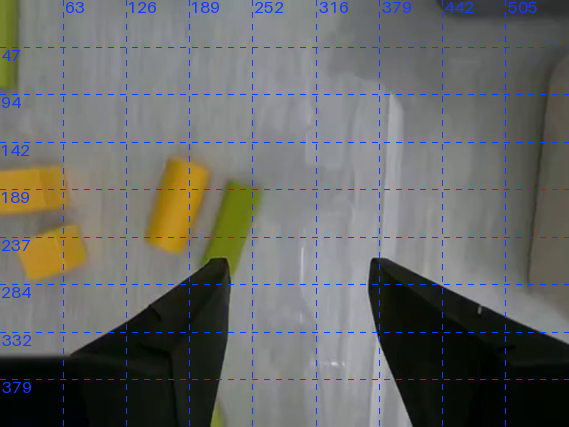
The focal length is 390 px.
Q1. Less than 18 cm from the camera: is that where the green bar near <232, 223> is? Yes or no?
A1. No.

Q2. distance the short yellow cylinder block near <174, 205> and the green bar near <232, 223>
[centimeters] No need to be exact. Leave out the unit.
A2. 4

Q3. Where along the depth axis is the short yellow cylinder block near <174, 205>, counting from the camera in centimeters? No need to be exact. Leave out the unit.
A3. 25

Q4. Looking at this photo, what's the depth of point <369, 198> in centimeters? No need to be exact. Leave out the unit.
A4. 28

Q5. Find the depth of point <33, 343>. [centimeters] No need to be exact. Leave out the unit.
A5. 30

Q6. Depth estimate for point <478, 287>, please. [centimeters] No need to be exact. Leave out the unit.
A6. 29

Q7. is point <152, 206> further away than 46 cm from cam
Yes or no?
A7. No.

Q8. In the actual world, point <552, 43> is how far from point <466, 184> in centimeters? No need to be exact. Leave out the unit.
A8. 11

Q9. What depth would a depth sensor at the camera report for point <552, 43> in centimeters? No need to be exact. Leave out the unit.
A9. 27

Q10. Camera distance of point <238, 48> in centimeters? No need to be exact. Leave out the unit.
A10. 27

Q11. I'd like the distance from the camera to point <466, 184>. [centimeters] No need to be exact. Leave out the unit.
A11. 28

